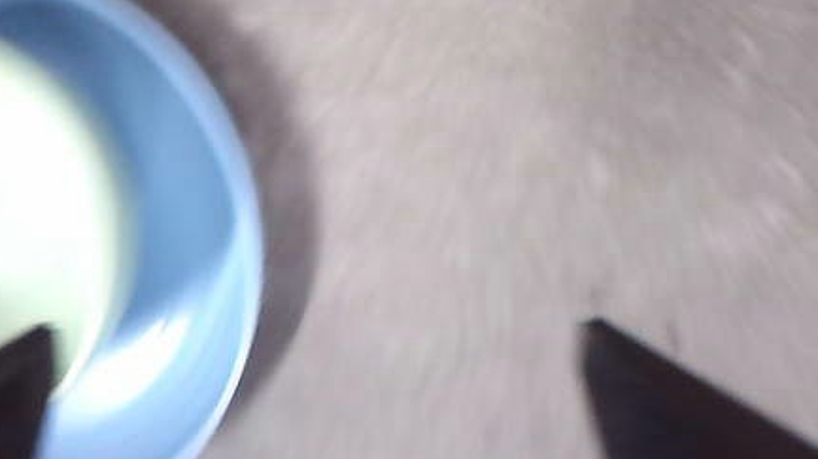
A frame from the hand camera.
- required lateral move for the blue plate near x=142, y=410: Left.
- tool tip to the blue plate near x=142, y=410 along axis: 14 centimetres.
